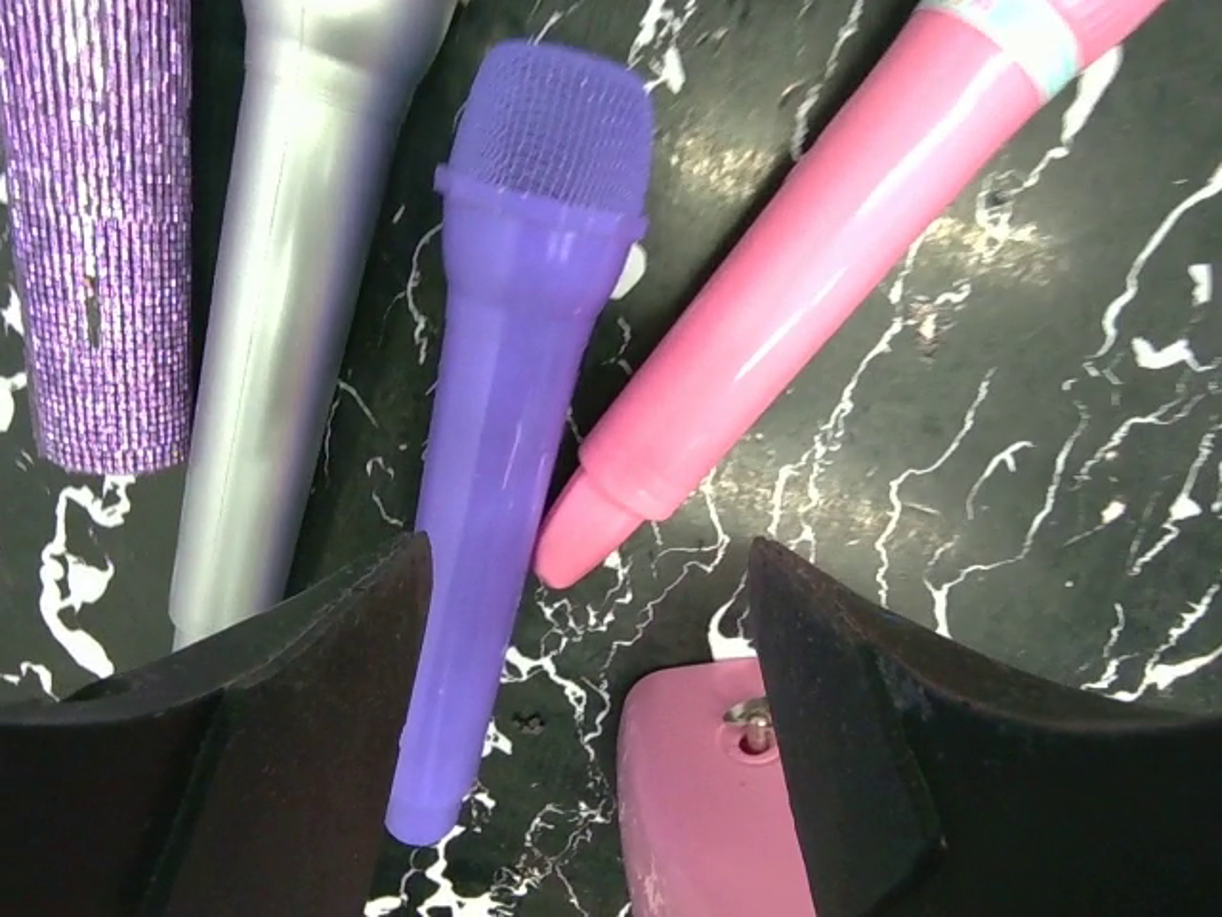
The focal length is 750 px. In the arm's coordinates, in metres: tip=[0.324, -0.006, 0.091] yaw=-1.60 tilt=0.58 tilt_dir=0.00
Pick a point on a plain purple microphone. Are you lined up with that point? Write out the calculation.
Plain purple microphone: pixel (545, 180)
Going straight down, the gripper lands at: (592, 478)
Offset right in the picture ≈ -0.010 m
Offset up in the picture ≈ 0.072 m
Picture right, in the arm's axes = (cos(yaw), sin(yaw)) = (cos(-1.60), sin(-1.60)) = (-0.029, -1.000)
Picture up, in the arm's axes = (-sin(yaw), cos(yaw)) = (1.000, -0.029)
Move = offset right × picture right + offset up × picture up = -0.010 × (-0.029, -1.000) + 0.072 × (1.000, -0.029) = (0.072, 0.008) m
New position = tip + move = (0.324, -0.006) + (0.072, 0.008) = (0.396, 0.002) m
Distance to move = √(0.072² + 0.008²) = 0.072 m
Lined up (within 0.02 m)? 0.072 ≥ 0.02, so no
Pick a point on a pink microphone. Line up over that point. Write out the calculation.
Pink microphone: pixel (969, 67)
Going straight down, the gripper lands at: (592, 478)
Offset right in the picture ≈ 0.078 m
Offset up in the picture ≈ 0.096 m
Picture right, in the arm's axes = (cos(yaw), sin(yaw)) = (cos(-1.60), sin(-1.60)) = (-0.029, -1.000)
Picture up, in the arm's axes = (-sin(yaw), cos(yaw)) = (1.000, -0.029)
Move = offset right × picture right + offset up × picture up = 0.078 × (-0.029, -1.000) + 0.096 × (1.000, -0.029) = (0.094, -0.081) m
New position = tip + move = (0.324, -0.006) + (0.094, -0.081) = (0.418, -0.087) m
Distance to move = √(0.094² + (-0.081)²) = 0.124 m
Lined up before the move (within 0.02 m)? 0.124 ≥ 0.02, so no
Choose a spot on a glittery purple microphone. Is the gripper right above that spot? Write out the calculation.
Glittery purple microphone: pixel (96, 71)
Going straight down, the gripper lands at: (592, 478)
Offset right in the picture ≈ -0.112 m
Offset up in the picture ≈ 0.096 m
Picture right, in the arm's axes = (cos(yaw), sin(yaw)) = (cos(-1.60), sin(-1.60)) = (-0.029, -1.000)
Picture up, in the arm's axes = (-sin(yaw), cos(yaw)) = (1.000, -0.029)
Move = offset right × picture right + offset up × picture up = -0.112 × (-0.029, -1.000) + 0.096 × (1.000, -0.029) = (0.099, 0.109) m
New position = tip + move = (0.324, -0.006) + (0.099, 0.109) = (0.423, 0.103) m
Distance to move = √(0.099² + 0.109²) = 0.147 m
Lined up (within 0.02 m)? 0.147 ≥ 0.02, so no
